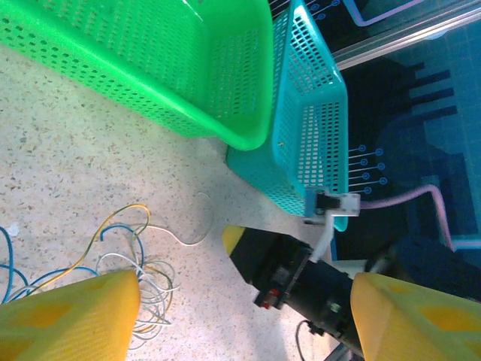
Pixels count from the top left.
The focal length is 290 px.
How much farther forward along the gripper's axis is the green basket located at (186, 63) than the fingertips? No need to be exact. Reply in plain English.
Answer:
Only counting the approach direction, the green basket located at (186, 63) is forward of the fingertip plane by 35 centimetres.
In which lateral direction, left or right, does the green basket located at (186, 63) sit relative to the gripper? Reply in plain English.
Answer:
The lateral correction needed for the green basket located at (186, 63) is to the left.
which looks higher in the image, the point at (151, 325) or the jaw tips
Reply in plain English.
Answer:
The jaw tips are higher in the image.
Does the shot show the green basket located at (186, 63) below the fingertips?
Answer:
No.
